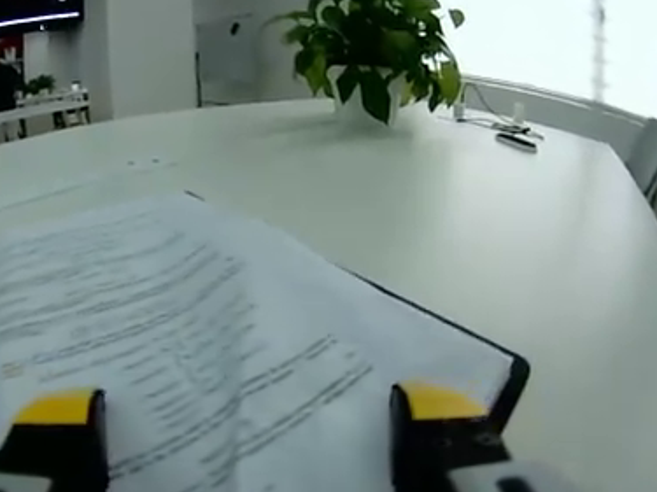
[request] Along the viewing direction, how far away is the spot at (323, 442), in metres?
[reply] Approximately 0.104 m.
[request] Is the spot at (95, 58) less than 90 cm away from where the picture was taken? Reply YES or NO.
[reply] NO.
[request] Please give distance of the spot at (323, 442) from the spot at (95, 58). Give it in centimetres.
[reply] Approximately 302.0 cm.
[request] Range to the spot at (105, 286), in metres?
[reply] Approximately 0.165 m.
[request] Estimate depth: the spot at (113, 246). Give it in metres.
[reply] Approximately 0.205 m.
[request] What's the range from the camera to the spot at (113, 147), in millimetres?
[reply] Approximately 516 mm.
